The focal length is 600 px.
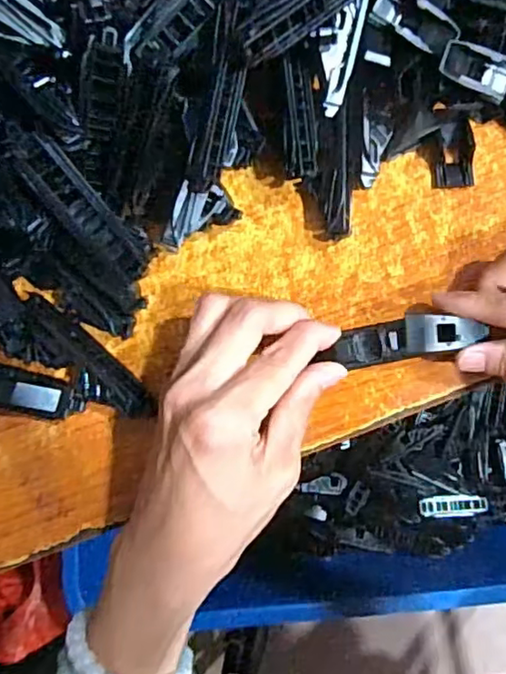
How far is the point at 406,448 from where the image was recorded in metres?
0.652

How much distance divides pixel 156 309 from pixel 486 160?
0.603 ft

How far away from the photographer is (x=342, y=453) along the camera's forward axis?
66.6 centimetres

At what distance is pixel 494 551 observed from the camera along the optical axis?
675mm

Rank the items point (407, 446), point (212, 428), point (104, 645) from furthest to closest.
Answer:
point (407, 446) > point (104, 645) > point (212, 428)

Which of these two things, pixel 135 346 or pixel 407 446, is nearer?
pixel 135 346

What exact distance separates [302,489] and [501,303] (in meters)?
0.464

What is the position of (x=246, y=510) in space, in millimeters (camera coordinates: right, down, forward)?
(-1, 67, 250)

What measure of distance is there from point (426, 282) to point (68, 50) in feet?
0.634

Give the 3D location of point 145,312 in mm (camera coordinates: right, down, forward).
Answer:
(-52, -14, 308)

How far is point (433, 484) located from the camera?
65.0cm

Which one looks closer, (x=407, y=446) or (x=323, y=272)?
(x=323, y=272)

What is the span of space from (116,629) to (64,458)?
8.1cm

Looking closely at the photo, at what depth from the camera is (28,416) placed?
1.026 feet

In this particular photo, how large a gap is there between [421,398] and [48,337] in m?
0.179

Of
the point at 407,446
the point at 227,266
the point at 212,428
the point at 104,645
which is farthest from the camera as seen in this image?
the point at 407,446

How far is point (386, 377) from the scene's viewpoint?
0.291 meters

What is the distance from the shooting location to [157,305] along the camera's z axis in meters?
0.309

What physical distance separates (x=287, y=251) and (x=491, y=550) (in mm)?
530

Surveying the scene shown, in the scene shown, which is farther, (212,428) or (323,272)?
(323,272)

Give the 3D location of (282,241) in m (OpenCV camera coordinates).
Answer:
(0.016, -0.049, 0.302)

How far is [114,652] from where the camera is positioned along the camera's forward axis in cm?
27.1

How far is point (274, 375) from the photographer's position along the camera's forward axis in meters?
0.252
